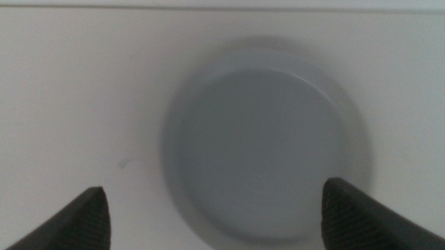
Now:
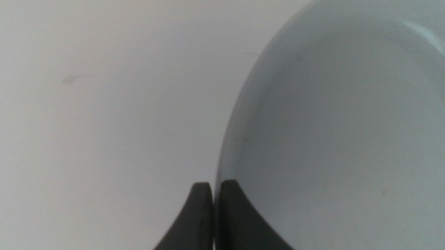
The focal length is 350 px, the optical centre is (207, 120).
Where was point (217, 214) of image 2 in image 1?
on the gripper
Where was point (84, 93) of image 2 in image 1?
[130, 170]
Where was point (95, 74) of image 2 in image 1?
[138, 152]
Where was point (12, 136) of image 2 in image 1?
hidden
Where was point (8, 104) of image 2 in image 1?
[65, 186]
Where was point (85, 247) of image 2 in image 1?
out of view
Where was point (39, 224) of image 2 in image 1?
out of view
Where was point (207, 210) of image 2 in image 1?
on the gripper
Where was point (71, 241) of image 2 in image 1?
out of view
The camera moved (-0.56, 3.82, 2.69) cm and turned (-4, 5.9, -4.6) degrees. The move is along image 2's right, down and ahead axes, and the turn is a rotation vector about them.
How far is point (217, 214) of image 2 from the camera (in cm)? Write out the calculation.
Same point in image 1: it moves with the camera, so can't triangulate
Depth ≈ 11.1 cm
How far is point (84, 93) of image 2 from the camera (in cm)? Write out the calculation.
Same point in image 1: (130, 170)
Lens distortion: small
With the camera's turn undone = (130, 170) rotated by (4, -5.9, 4.6) degrees = (89, 138)
Shift in y = 138 − 93 = 45 px
Pixels from centre = 138 − 120 = 18 px
Depth = (focal length × move down − pixels from centre × move ahead) ÷ shift = (350 × 3.82 − 18 × 2.69) ÷ 45 = (1337 − 48.42) ÷ 45 = 1288.58 ÷ 45 = 28.6 cm
